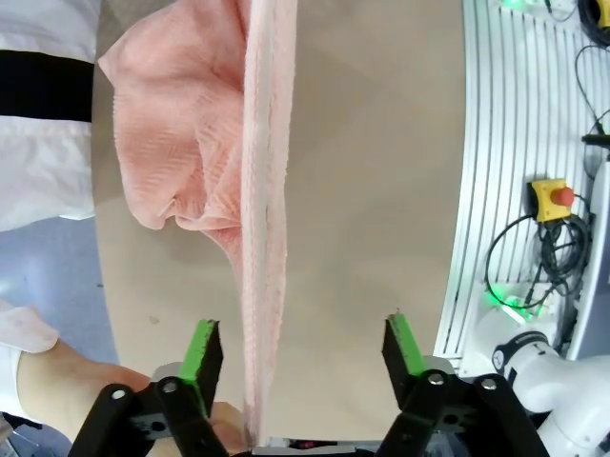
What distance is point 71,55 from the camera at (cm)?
40.1
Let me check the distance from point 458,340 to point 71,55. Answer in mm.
930
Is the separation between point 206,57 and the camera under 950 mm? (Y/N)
Y.
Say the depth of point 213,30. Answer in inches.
17.4
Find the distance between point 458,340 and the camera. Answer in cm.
70.1
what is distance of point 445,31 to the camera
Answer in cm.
42.8
